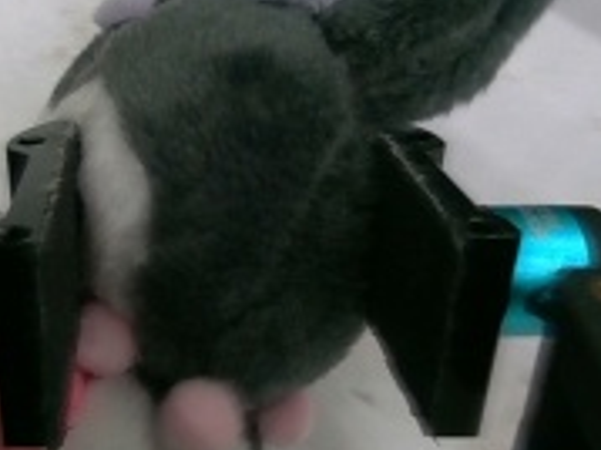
**Question:** Distance of the point at (461, 384) from camera < 5 centimeters? Write 1 for yes and 0 for no.
**Answer:** 0

**Question:** What's the camera depth reading for the point at (334, 357)? Tell me briefly.
**Answer:** About 10.7 centimeters.

**Question:** Along the viewing direction, how far away is the point at (182, 391)? Answer in a sentence.
**Answer:** It's roughly 9.8 centimeters from the lens.

**Question:** Estimate depth: the point at (206, 387). Tell me briefly.
**Answer:** About 9.8 centimeters from the camera.

**Question:** Do you think the point at (592, 102) or the point at (468, 1) is closer to the camera? Answer in a sentence.
**Answer:** The point at (468, 1) is closer to the camera.

**Question:** distance camera the point at (189, 152)
Tell me briefly.
**Answer:** 9.3 centimeters.

